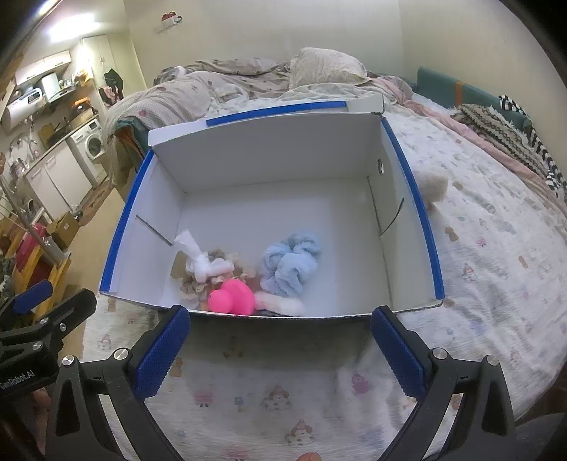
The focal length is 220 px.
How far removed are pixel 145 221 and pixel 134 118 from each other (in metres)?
0.43

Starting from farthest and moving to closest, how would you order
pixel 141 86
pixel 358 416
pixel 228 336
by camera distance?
pixel 141 86 > pixel 228 336 > pixel 358 416

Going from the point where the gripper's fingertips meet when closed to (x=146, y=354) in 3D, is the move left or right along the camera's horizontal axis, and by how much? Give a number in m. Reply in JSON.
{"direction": "left", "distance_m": 0.052}

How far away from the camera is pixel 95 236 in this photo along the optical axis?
1284 millimetres

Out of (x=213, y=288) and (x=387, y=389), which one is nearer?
(x=387, y=389)

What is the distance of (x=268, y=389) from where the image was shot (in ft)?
0.65

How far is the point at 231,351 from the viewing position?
232 mm

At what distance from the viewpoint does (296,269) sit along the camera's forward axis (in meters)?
0.23

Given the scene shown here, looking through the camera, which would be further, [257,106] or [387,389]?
[257,106]

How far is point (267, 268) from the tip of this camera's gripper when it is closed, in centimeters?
11.8

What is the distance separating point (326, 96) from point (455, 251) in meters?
0.84

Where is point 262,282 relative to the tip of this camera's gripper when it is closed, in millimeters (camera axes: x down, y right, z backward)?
(5, -24, -119)

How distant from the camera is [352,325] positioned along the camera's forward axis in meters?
0.23

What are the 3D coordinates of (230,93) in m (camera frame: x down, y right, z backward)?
(-0.796, -0.267, -0.910)

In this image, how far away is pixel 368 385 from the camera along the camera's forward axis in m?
0.18

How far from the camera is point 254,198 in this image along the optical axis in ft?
1.11

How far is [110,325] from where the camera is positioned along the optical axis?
0.26 metres

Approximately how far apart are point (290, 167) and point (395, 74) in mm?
1725

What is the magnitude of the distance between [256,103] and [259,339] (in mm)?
1022

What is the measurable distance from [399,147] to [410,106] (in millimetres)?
911

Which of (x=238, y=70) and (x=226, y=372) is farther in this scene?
(x=238, y=70)

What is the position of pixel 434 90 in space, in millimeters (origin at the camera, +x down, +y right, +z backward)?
(-956, 941, -827)

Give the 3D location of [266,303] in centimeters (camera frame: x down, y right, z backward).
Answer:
(6.3, -1.7, -23.3)

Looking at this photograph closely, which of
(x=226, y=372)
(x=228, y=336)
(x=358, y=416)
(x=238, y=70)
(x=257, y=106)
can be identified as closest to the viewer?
(x=358, y=416)

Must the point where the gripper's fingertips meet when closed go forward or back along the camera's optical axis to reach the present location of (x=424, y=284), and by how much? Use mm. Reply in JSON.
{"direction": "forward", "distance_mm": 31}

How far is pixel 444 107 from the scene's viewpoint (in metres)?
0.80

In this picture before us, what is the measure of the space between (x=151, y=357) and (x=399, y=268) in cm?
24.4
